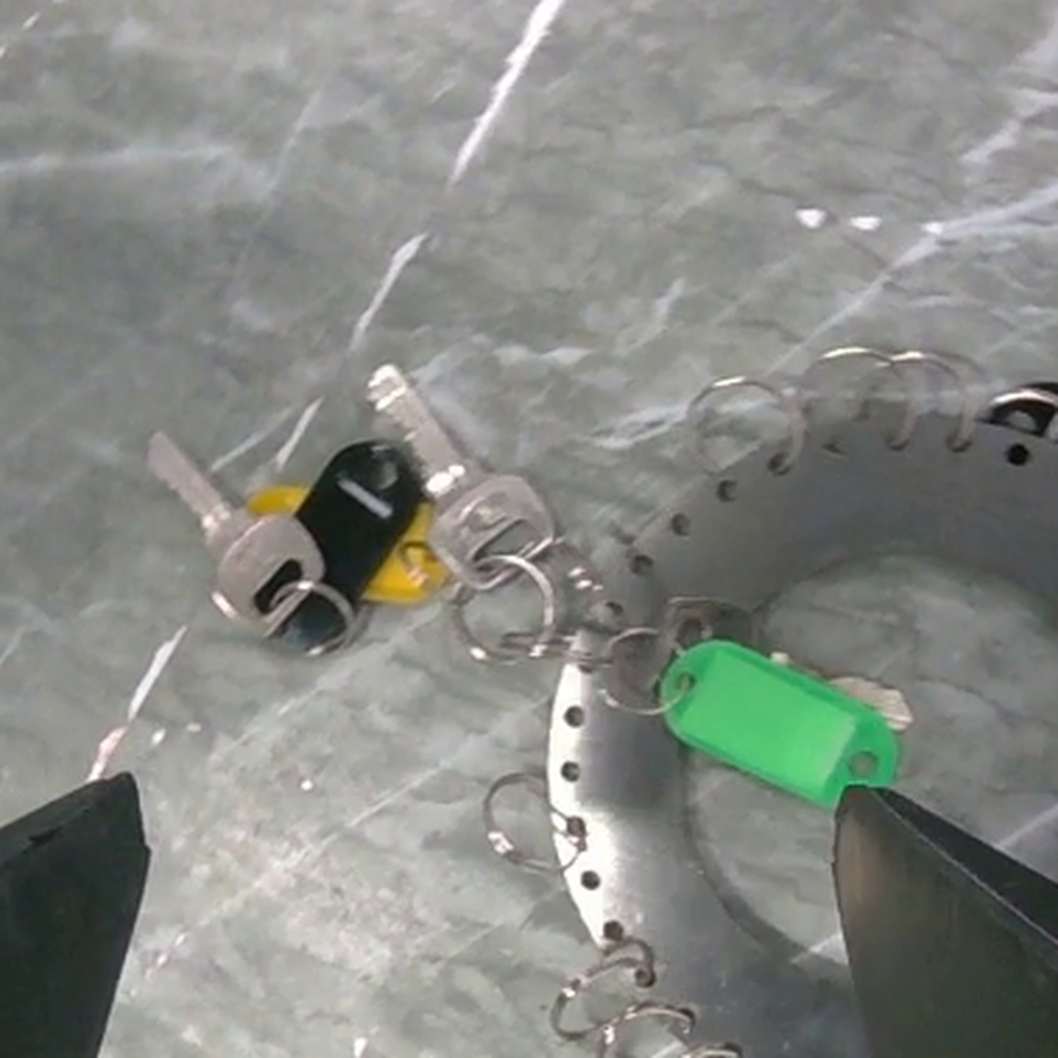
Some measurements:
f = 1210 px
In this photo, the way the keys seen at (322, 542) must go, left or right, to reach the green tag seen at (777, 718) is right.
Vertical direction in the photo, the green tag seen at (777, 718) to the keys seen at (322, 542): up.
